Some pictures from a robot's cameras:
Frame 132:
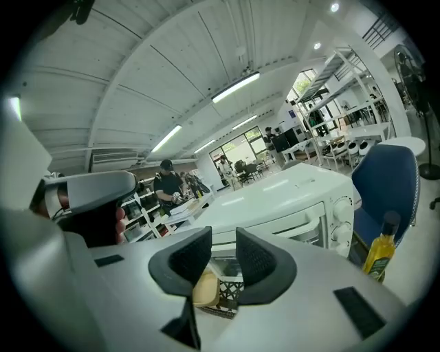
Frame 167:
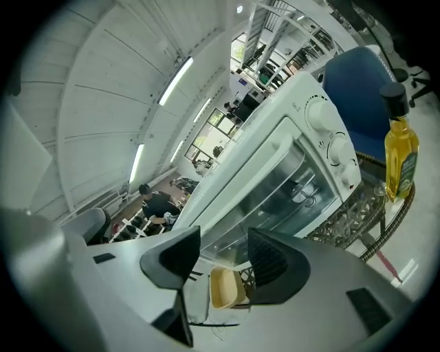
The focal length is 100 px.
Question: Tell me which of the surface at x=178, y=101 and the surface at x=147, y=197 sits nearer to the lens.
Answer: the surface at x=147, y=197

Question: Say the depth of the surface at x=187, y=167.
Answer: 4.50 m

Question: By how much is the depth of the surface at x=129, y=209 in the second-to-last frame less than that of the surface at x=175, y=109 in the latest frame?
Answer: 1.06 m

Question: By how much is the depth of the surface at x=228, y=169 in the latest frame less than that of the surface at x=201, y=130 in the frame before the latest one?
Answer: 3.84 m

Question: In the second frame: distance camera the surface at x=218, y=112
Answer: 3.79 m

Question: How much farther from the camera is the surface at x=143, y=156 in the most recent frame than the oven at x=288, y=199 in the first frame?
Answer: 2.74 m

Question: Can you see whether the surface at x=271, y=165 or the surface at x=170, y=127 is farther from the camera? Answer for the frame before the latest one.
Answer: the surface at x=271, y=165

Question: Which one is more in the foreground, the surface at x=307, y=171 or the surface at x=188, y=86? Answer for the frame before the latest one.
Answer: the surface at x=307, y=171

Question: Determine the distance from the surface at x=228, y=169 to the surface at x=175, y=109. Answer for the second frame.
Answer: 3.89 m

